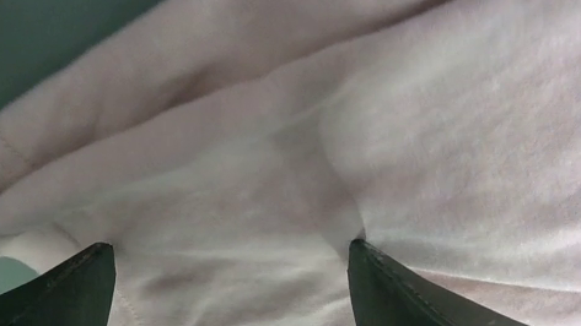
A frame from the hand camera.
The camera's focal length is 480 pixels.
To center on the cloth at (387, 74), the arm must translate right.
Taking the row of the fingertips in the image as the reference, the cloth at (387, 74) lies above it.
